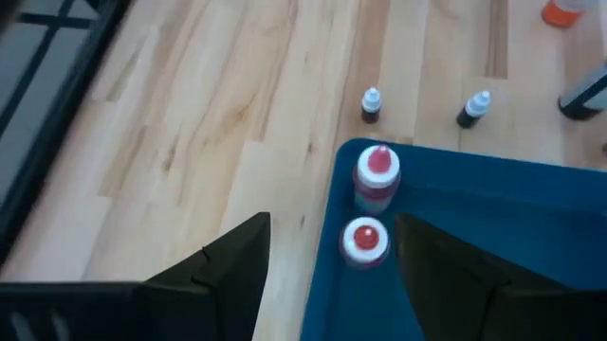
What depth would a depth sensor at the camera report for the spot at (x=376, y=30), in cm?
36.4 centimeters
How far are the spot at (x=292, y=152) and the mat located at (x=493, y=227) from each other, in cm?
20.4 centimeters
Which sits in front relative to the camera, the spot at (x=37, y=136) or the mat located at (x=493, y=227)?
the mat located at (x=493, y=227)
I need to know which is nearer the camera, the spot at (x=292, y=152) or the spot at (x=18, y=112).
the spot at (x=292, y=152)
dist the spot at (x=376, y=30) to the spot at (x=18, y=112), in cm?
45.5 centimeters
How far does the camera sit from the spot at (x=288, y=211), in cm?
30.6 centimeters
